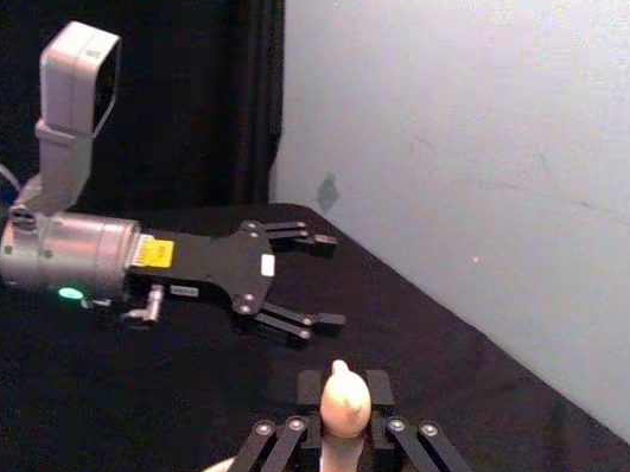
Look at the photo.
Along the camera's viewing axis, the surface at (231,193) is nine hundred seventy-two millimetres out.
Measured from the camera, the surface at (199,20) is eight hundred thirty-six millimetres away.
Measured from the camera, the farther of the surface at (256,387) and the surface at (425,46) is the surface at (425,46).
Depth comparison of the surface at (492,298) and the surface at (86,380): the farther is the surface at (492,298).
